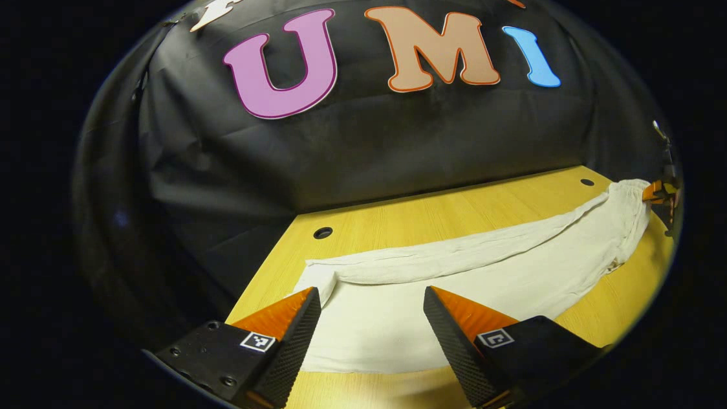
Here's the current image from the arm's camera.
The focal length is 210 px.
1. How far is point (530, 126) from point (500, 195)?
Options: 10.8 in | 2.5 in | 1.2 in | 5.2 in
10.8 in
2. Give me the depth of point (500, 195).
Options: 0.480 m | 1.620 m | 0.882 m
0.480 m
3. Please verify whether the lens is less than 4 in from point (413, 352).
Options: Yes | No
No
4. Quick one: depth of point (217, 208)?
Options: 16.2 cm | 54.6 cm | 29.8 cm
54.6 cm
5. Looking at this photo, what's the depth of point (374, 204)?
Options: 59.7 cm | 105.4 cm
59.7 cm
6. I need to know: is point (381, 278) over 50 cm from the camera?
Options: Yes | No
No
